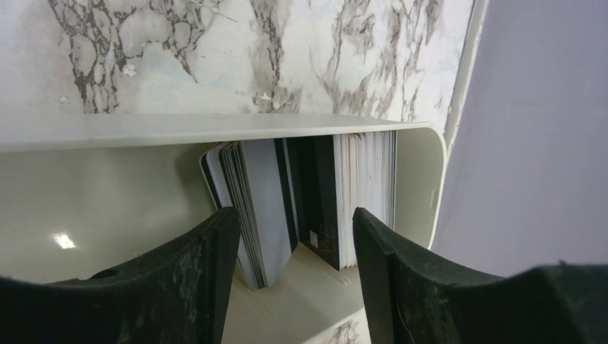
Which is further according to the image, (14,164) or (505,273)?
(505,273)

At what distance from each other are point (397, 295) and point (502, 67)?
36.3 cm

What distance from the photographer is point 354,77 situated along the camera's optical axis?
23.8 cm

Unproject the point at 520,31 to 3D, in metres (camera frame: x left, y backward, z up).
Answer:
(-0.230, -0.328, 0.152)

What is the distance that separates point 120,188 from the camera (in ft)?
0.493

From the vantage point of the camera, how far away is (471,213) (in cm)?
36.6

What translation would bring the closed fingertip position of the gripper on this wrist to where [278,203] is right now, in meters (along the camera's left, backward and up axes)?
(0.010, -0.026, 0.002)

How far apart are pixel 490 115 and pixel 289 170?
0.289 meters

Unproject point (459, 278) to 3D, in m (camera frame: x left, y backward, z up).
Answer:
(-0.031, -0.063, -0.021)

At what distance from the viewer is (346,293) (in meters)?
0.177

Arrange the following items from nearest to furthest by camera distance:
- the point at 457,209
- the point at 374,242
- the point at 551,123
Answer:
1. the point at 374,242
2. the point at 551,123
3. the point at 457,209

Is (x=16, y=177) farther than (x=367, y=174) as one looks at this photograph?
No

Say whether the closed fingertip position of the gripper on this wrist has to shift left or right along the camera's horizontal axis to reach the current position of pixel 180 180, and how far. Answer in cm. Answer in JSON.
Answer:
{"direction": "left", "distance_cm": 6.2}

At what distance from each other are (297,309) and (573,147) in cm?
30.5

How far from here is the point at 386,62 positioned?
0.257 meters

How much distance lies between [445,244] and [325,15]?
31.3 cm

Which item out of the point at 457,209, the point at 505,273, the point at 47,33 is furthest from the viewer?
the point at 457,209

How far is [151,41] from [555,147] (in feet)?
1.176

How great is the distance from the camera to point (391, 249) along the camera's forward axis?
0.091 m

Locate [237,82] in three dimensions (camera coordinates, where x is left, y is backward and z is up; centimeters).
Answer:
(3.9, -17.8, 5.3)

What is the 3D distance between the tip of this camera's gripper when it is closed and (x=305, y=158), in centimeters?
3.8

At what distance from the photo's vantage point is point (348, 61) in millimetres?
230

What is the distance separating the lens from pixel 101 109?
0.456ft

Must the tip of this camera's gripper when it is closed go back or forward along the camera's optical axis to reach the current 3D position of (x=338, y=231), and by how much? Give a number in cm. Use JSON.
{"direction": "forward", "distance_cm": 2.7}

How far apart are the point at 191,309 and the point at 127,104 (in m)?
0.105

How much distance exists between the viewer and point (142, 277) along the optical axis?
0.068 m
